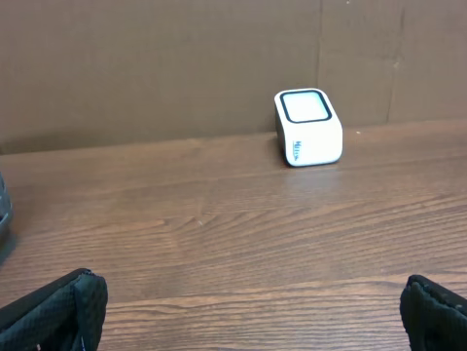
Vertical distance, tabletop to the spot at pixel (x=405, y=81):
7.8 centimeters
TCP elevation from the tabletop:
16.9 centimeters
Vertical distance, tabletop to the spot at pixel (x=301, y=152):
2.6 centimeters
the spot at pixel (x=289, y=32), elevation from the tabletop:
17.7 centimeters
